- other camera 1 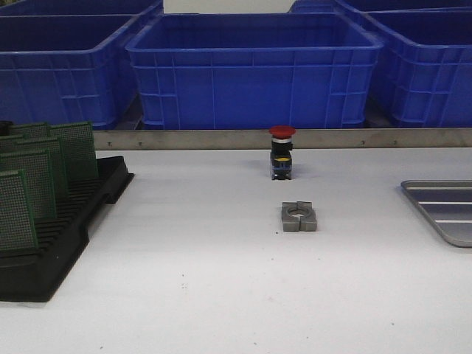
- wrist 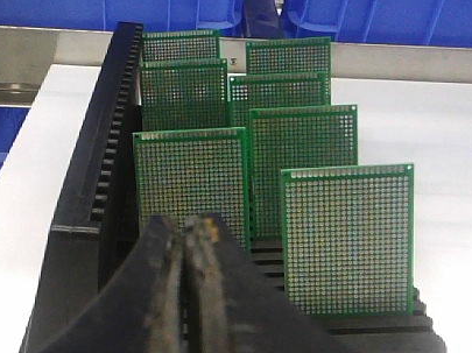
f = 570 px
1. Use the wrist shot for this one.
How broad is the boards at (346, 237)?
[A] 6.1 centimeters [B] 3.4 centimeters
A
